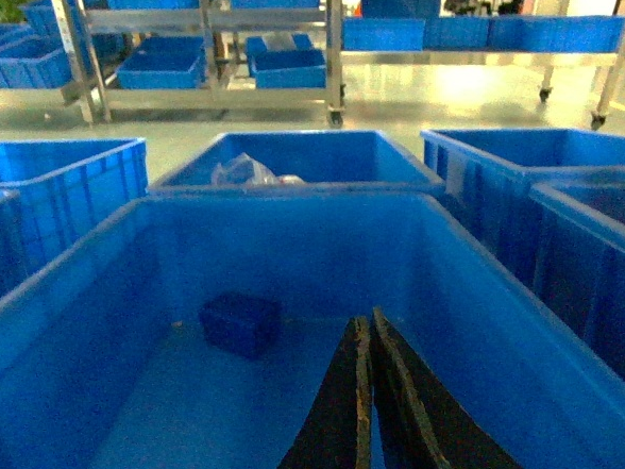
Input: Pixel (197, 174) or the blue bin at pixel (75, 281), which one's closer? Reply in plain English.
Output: It looks like the blue bin at pixel (75, 281) is nearer.
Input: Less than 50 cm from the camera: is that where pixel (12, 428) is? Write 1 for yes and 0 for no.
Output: 1
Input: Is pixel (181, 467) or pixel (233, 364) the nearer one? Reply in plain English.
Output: Looks like pixel (181, 467).
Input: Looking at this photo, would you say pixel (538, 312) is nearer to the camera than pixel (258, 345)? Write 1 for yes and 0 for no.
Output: 1
